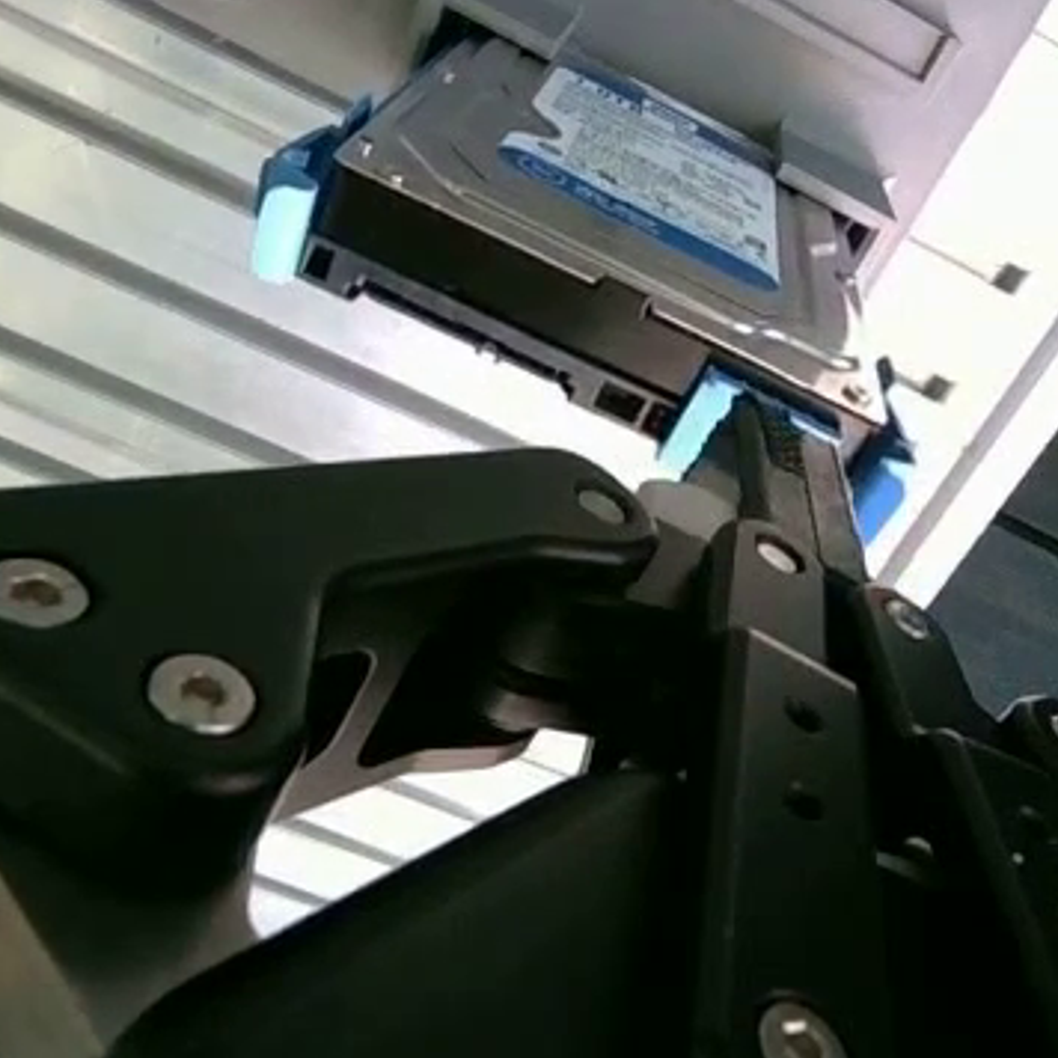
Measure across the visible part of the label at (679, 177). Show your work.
Real span ≈ 5.7 cm
Opposite edges: (532, 104), (774, 225)
Apparent span = √((774 - 532)² + (225 - 104)²) = 271 px
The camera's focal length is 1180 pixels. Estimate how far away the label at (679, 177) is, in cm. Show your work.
Depth = focal length × real span / apparent span = 1180 × 5.7 / 271 = 24.8 cm
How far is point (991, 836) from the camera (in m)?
0.089
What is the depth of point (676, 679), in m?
0.108
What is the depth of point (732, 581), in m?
0.110
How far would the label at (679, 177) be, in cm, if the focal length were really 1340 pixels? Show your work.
Depth = focal length × real span / apparent span = 1340 × 5.7 / 271 = 28.2 cm
